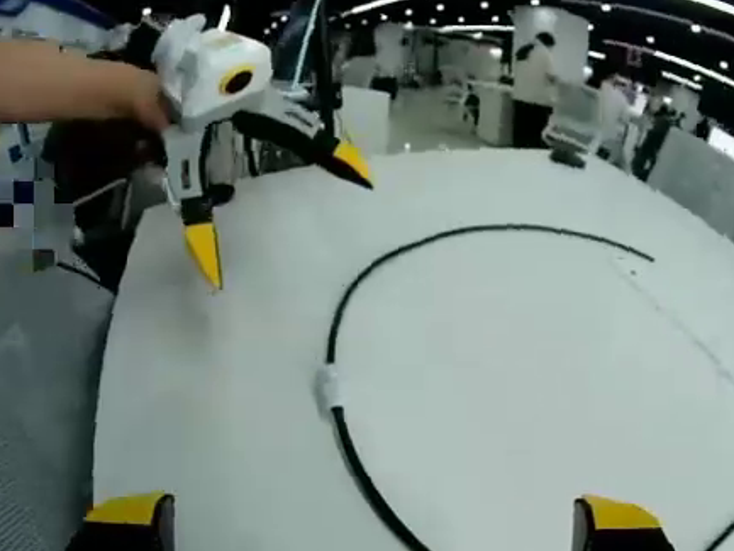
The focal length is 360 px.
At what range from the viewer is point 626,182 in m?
0.738

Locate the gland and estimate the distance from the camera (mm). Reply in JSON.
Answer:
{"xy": [329, 389], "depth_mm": 227}

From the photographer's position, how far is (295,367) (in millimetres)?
244

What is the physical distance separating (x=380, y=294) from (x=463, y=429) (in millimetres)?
141

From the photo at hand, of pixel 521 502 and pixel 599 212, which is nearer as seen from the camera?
pixel 521 502

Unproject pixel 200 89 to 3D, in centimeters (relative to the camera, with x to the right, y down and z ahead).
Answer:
(-10.2, -12.2, 18.8)

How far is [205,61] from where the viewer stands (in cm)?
17.8

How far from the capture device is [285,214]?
42.8 centimetres

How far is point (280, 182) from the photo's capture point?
0.508 meters

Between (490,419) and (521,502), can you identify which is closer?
(521,502)

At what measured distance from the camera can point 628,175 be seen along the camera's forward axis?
80.8cm

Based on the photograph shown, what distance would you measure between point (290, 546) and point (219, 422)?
0.305 feet

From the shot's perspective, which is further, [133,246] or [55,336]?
[133,246]

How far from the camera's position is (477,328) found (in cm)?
28.3

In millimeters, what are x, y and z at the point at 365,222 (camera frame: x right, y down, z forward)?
(-2, -61, 413)

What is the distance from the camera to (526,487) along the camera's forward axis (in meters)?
0.174

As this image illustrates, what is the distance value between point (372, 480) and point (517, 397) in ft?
0.394

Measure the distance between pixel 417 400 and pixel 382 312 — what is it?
0.087 m
